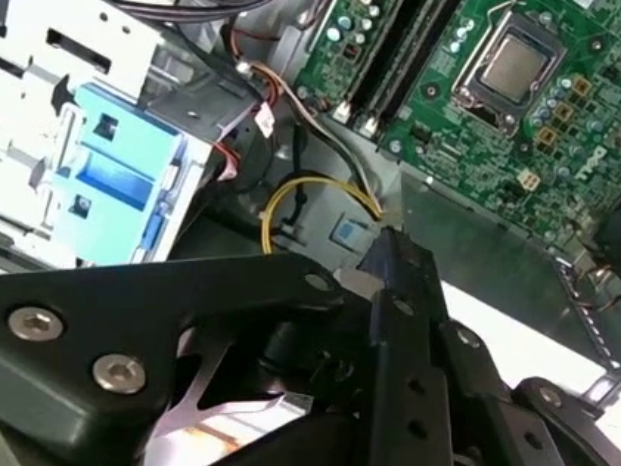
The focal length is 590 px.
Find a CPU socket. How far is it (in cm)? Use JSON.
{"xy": [519, 53], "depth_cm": 36.4}
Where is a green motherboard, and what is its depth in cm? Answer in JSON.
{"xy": [565, 68], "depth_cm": 37.2}
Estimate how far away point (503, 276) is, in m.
0.35
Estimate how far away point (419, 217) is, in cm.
36.4
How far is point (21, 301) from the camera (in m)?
0.08
